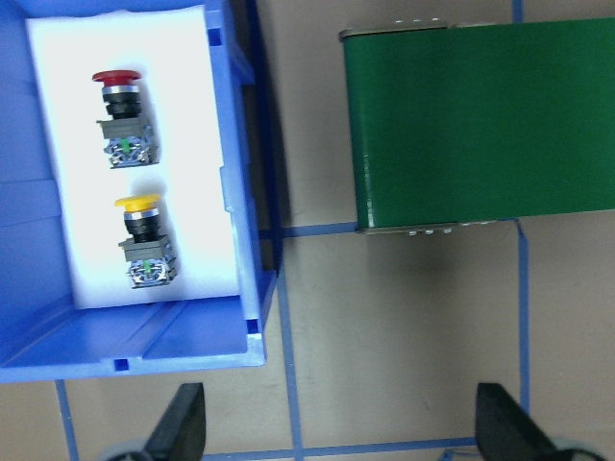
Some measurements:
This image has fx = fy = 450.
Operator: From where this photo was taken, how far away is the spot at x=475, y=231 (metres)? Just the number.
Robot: 0.438
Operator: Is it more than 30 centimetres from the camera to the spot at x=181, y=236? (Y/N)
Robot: Y
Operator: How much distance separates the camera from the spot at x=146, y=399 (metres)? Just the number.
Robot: 0.468
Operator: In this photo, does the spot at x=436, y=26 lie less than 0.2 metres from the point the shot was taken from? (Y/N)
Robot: N
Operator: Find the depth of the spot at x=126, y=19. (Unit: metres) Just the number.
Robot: 0.376
